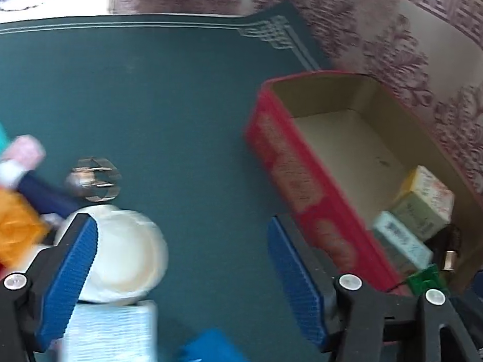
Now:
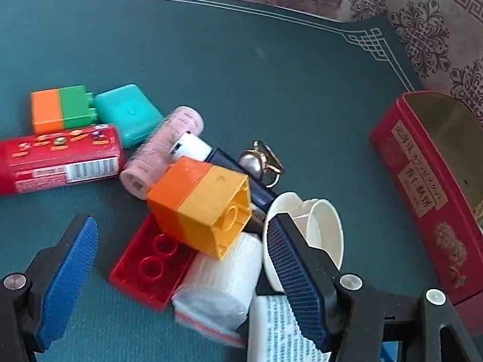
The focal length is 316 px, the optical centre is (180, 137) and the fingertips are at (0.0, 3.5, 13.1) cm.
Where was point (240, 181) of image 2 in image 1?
[11, 202]
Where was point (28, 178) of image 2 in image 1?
out of view
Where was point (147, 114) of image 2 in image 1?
out of view
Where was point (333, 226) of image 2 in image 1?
[140, 237]
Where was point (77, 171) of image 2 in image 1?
out of view
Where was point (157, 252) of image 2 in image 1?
out of view
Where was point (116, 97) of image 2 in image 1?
out of view
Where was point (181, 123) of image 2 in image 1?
[14, 152]
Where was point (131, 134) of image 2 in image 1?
out of view
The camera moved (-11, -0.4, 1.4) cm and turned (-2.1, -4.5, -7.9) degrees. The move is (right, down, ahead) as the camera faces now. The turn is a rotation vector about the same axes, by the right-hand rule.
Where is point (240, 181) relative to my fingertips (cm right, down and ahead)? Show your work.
Match in image 1: (11, 202)
Lens distortion: too large to triangulate
Estimated depth ≈ 14.1 cm
Right of the camera = (x − centre x) × depth / focal length = (240 − 180) × 14.1 / 316 = 2.7 cm
Down from the camera = (y − centre y) × depth / focal length = (181 − 137) × 14.1 / 316 = 2.0 cm
Offset = (right, down, depth) − fingertips = (2.7, 2.0, 14.1) − (0.0, 3.5, 13.1) = (2.7, -1.5, 1.0) cm
Between the fingers? maybe
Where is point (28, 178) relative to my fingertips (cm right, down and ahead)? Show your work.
Match in image 1: out of view, so can't triangulate
Estimated depth ≈ 17.2 cm
Right of the camera ≈ -9.1 cm
Down from the camera ≈ 2.4 cm
Offset = (right, down, depth) − fingertips = (-9.1, 2.4, 17.2) − (0.0, 3.5, 13.1) = (-9.1, -1.1, 4.1) cm
Between the fingers? no
